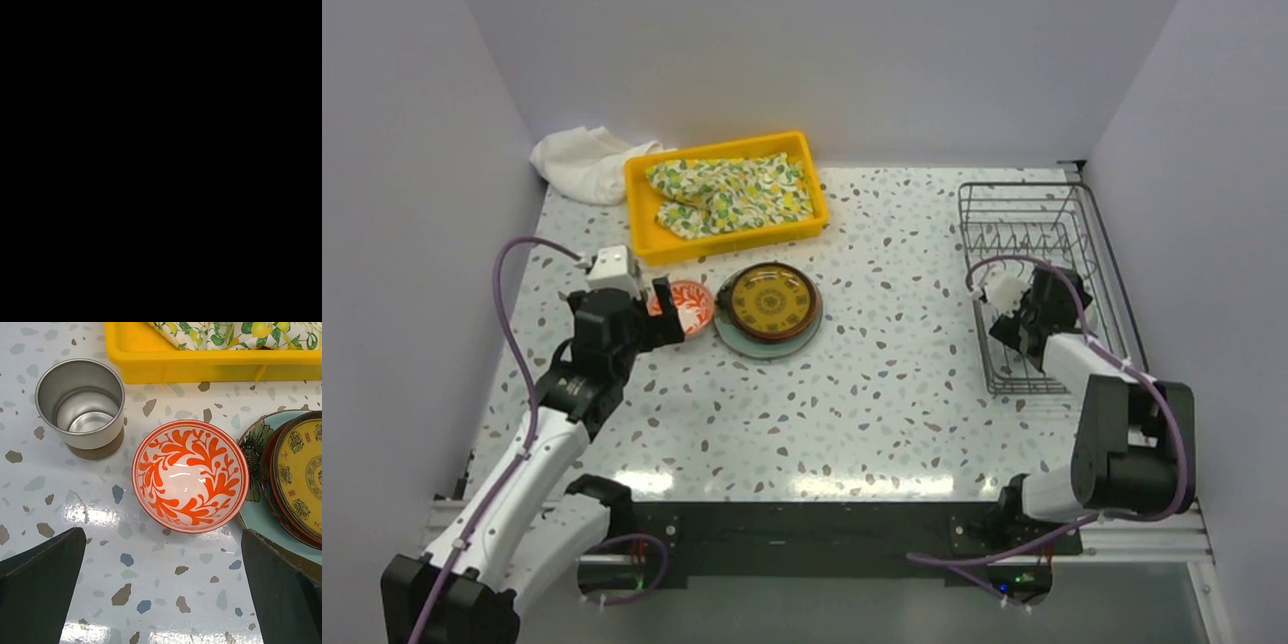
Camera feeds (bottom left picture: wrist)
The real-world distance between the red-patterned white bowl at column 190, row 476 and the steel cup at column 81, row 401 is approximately 14.9 centimetres.
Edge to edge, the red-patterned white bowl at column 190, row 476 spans 11.4 centimetres.
